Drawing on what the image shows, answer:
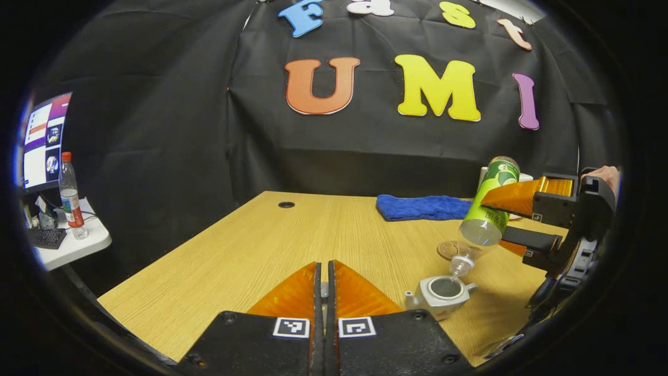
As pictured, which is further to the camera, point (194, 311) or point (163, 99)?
point (163, 99)

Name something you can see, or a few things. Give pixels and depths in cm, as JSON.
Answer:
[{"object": "small square black-and-white marker", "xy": [291, 328], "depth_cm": 6.2}]

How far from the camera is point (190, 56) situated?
0.495m

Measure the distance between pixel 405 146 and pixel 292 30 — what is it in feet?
2.726

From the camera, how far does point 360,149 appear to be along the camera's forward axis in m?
0.730

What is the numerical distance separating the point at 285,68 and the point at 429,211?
864 mm

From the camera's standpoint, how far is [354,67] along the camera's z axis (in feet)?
2.252

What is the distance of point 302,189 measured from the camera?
829mm

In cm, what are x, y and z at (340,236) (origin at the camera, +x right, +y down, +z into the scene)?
(1.7, 12.5, 45.1)

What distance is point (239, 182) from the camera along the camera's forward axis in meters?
0.845

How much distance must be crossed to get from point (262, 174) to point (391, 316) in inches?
33.81

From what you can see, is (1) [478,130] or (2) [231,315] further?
(1) [478,130]

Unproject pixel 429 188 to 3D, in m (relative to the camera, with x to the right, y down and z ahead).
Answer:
(0.369, 0.003, 0.719)

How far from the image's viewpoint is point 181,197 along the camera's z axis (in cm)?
61.8

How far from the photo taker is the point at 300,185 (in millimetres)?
824

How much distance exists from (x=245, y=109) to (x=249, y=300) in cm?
82.3

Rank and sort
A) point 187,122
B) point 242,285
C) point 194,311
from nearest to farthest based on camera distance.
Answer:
1. point 194,311
2. point 242,285
3. point 187,122

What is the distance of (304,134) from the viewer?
29.98 inches
